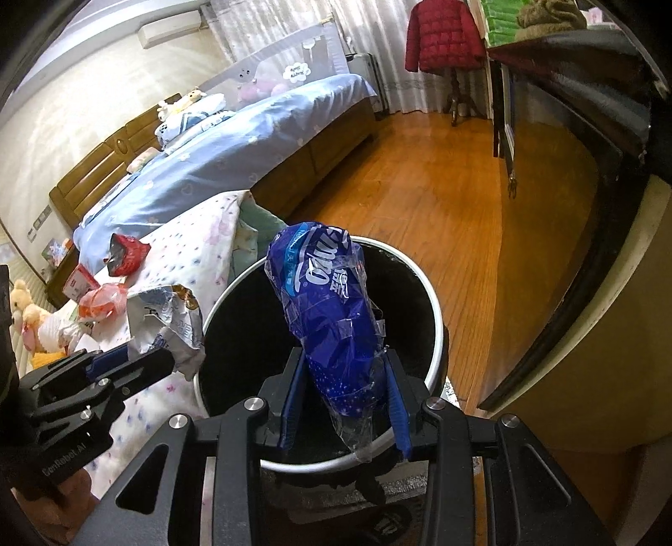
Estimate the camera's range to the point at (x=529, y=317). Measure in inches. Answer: 8.4 in.
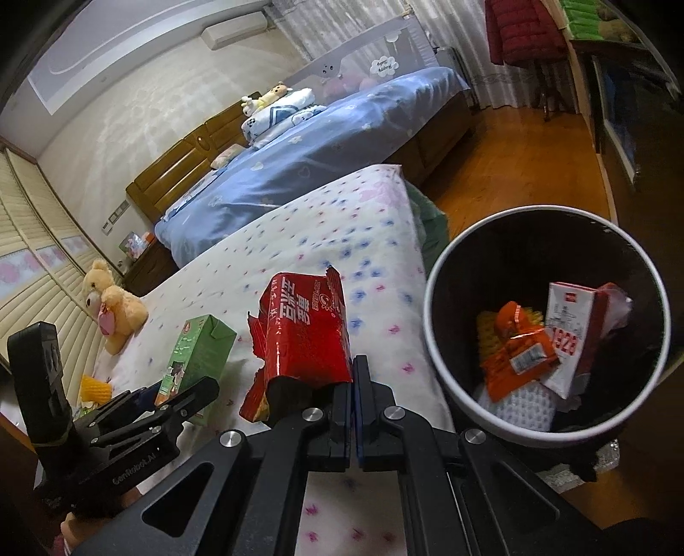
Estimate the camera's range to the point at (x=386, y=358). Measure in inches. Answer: 5.9 in.
